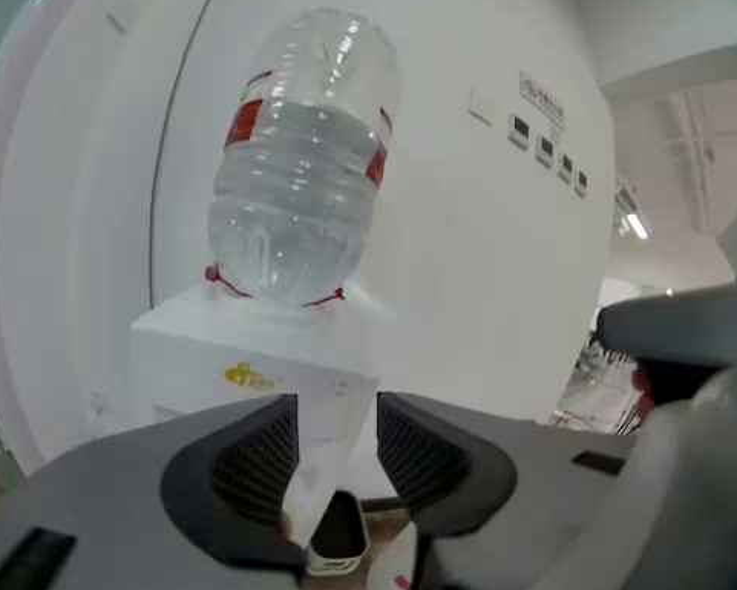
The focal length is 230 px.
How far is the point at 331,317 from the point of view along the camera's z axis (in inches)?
15.28

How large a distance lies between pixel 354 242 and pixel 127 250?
1.691 feet

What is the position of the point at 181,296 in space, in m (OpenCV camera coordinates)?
(-0.276, 0.007, 0.279)

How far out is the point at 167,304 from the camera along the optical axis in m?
0.25

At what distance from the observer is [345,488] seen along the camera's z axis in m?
0.69

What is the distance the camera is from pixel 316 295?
0.34 m

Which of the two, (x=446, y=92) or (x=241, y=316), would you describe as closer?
(x=241, y=316)

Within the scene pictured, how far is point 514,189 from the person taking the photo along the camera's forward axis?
0.62 metres

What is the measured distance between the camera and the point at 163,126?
30.7 cm

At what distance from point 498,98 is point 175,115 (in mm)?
888

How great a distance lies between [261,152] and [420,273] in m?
0.46

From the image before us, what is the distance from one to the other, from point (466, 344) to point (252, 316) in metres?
0.62

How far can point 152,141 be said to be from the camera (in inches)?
12.14

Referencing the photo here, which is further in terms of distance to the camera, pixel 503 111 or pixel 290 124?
pixel 503 111

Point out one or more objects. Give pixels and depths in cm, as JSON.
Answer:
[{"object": "dispenser", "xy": [252, 360], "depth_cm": 22.2}]

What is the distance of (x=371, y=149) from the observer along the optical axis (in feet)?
0.86

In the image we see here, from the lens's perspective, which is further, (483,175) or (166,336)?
(483,175)

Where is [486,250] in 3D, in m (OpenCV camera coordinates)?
(0.343, -0.123, 0.635)
